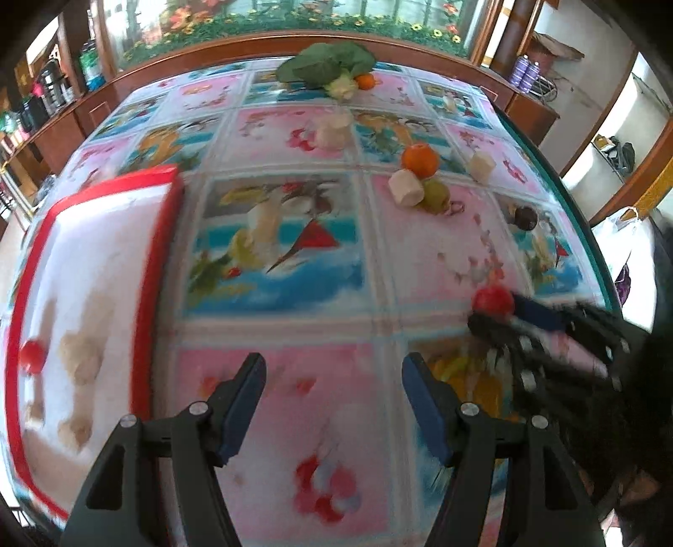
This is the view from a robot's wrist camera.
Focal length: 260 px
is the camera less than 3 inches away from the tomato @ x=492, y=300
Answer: No
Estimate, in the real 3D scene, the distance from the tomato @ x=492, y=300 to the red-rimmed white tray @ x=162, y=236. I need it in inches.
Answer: 9 inches
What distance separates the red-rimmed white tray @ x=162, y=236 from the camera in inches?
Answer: 6 inches
